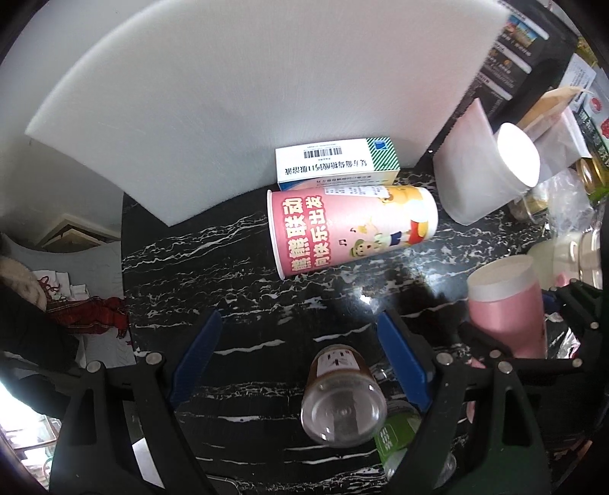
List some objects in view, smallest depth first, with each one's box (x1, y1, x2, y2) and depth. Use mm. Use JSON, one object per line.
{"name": "clear plastic jar", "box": [301, 345, 386, 447], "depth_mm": 128}
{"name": "pink paper cup", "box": [267, 186, 438, 279], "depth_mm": 197}

